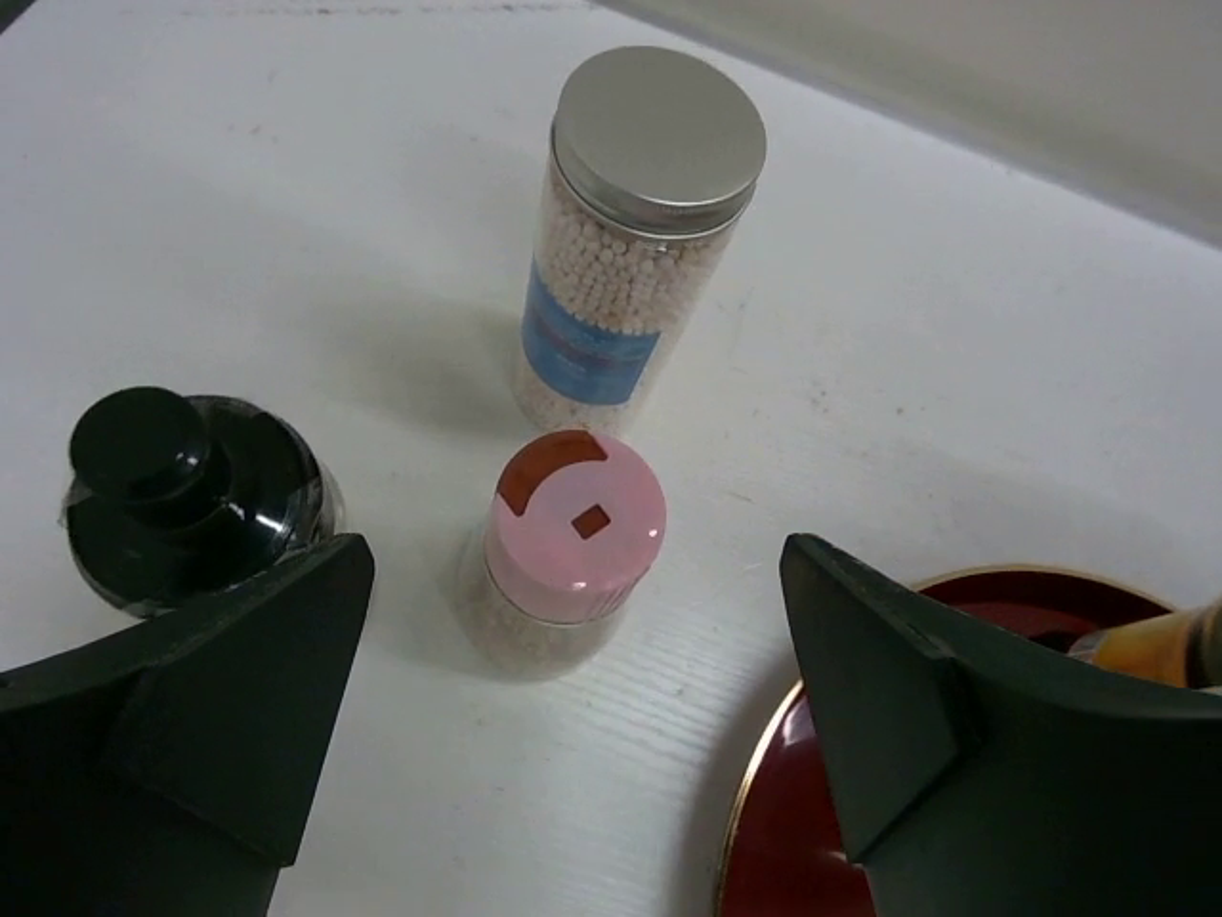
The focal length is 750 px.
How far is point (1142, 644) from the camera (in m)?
0.24
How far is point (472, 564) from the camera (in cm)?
29.2
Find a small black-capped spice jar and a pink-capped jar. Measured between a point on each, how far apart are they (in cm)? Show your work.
Small black-capped spice jar: pixel (197, 488), depth ≈ 15.2 cm
Pink-capped jar: pixel (562, 549), depth ≈ 19.1 cm
Offset in the image plane ≈ 7.5 cm
Depth offset = 19.1 − 15.2 = 3.9 cm
Total distance = √(offset in the image plane² + depth offset²) = √(7.5² + 3.9²) = 8.5 cm
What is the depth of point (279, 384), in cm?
30.7
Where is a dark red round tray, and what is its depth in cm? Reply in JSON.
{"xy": [787, 868], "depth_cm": 26.9}
